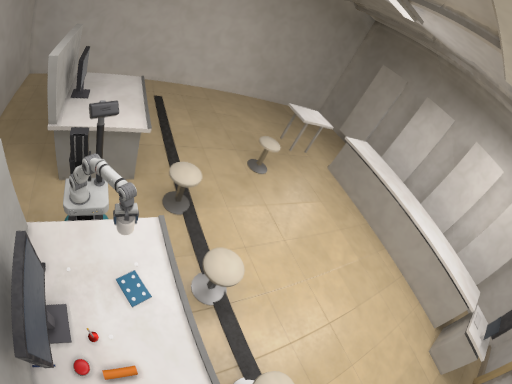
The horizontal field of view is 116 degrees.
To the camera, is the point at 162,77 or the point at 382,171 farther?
the point at 162,77

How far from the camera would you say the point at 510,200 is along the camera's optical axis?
10.755 ft

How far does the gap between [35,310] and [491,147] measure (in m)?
6.684

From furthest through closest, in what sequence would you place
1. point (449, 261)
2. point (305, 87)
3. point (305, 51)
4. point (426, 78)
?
point (305, 87), point (305, 51), point (426, 78), point (449, 261)

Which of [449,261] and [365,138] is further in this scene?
[365,138]

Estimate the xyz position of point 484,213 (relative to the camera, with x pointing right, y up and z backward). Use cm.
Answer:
(483.2, -45.5, -379.2)

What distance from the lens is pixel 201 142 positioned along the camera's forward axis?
395.0cm

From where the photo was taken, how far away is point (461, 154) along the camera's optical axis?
422.2cm

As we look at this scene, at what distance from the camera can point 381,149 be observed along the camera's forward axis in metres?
5.987

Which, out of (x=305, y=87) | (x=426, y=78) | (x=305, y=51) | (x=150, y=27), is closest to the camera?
(x=150, y=27)

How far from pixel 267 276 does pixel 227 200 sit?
1.129m

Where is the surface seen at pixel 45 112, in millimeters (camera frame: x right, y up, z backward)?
(-3275, 1237, -2837)

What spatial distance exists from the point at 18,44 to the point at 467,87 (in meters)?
8.803

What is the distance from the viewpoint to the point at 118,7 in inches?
130.80

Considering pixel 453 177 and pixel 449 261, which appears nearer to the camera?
pixel 449 261

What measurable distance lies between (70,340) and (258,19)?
603.2 centimetres

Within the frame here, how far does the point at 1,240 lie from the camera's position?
737mm

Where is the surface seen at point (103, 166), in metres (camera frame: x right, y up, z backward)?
(-0.730, 0.122, -1.056)

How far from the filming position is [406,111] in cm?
529.3

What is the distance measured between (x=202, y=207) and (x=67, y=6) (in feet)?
14.801

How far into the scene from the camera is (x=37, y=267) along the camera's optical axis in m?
0.831

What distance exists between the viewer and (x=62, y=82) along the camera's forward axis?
71.29 inches

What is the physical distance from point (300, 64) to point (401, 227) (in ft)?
15.660
